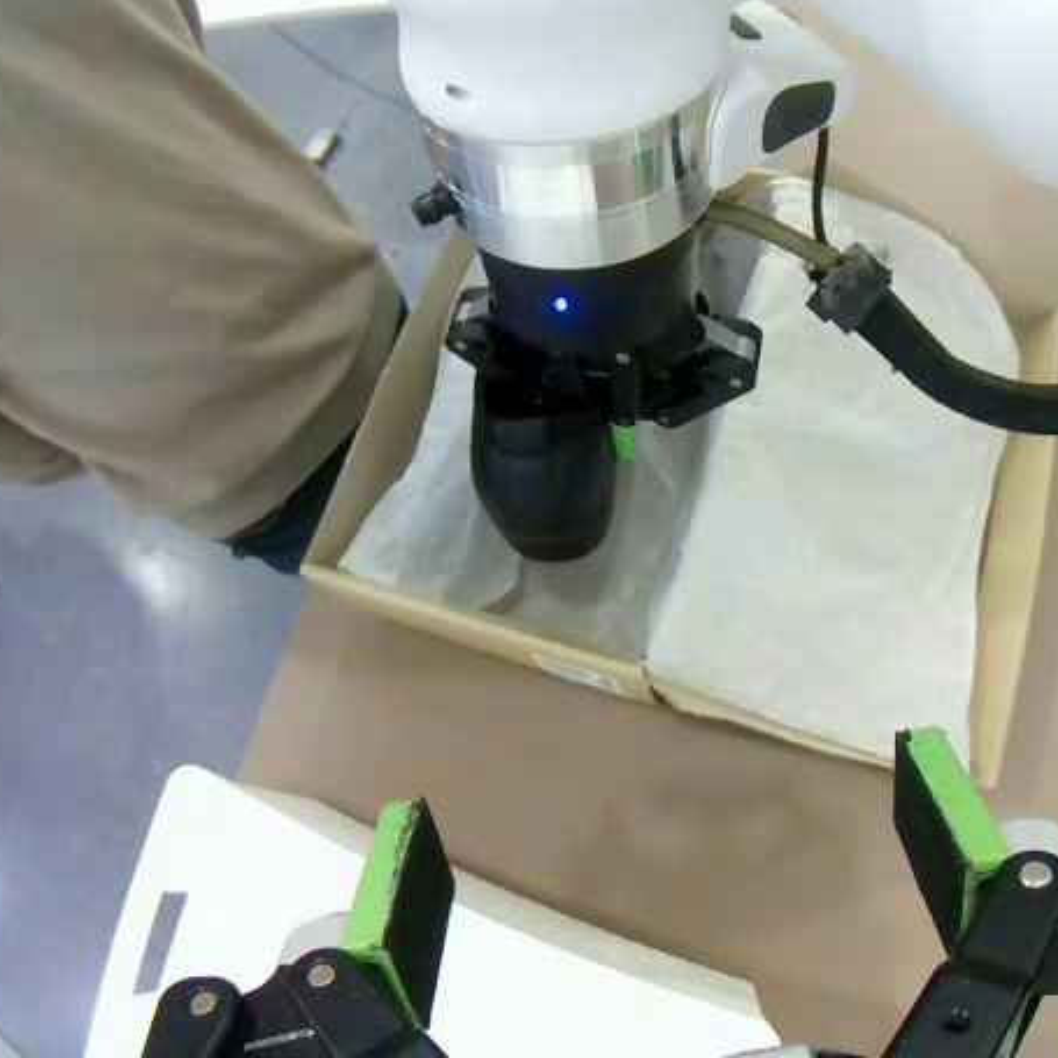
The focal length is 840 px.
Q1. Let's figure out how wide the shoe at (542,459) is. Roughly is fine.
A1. 66 millimetres

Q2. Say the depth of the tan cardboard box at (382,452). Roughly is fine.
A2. 521 millimetres

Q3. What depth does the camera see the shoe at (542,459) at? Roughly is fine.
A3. 364 millimetres

